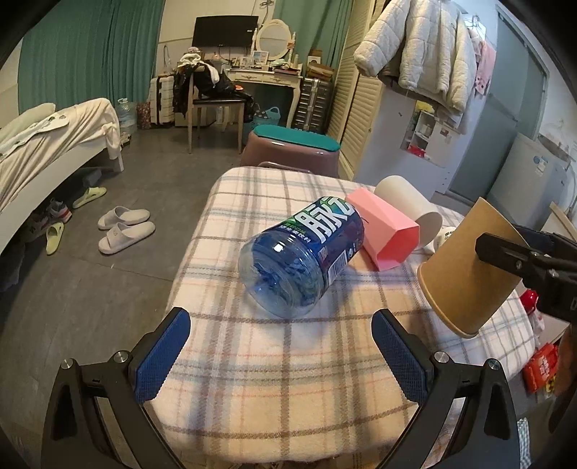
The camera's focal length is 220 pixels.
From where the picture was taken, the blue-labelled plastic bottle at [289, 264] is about 14.8 cm away.
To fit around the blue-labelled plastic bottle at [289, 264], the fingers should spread 6.1 cm.
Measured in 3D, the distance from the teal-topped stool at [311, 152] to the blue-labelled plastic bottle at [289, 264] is 60.2 cm.
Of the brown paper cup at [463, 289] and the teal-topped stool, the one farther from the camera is the teal-topped stool.
